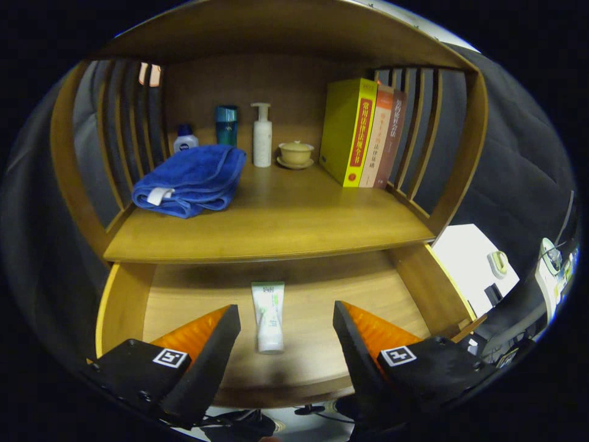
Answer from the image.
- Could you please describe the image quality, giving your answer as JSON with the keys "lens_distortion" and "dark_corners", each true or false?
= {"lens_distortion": true, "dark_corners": true}
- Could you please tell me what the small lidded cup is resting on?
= A matching saucer
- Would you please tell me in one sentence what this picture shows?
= A fisheye view shows a two-level wooden shelf holding books, bottles, a folded blue cloth, a lidded cup and a tube, with a gripper's two black and orange fingers in the foreground.
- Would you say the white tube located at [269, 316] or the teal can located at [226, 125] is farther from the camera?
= teal can
